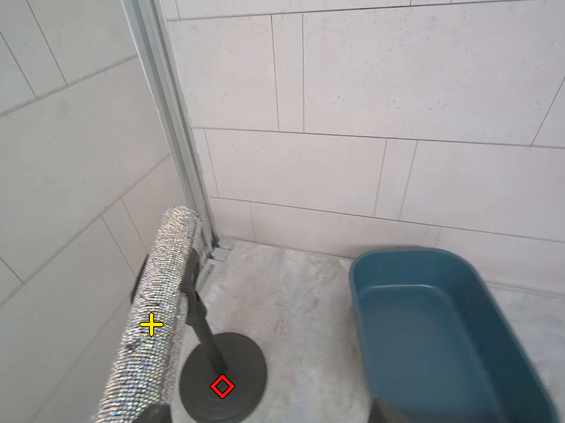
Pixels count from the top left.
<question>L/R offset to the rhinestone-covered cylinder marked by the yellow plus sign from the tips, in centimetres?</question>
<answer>7.5 cm left.</answer>
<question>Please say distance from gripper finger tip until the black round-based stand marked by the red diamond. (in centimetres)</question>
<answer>29.2 cm.</answer>
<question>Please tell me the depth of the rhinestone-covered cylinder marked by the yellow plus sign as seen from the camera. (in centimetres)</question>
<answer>18.8 cm.</answer>
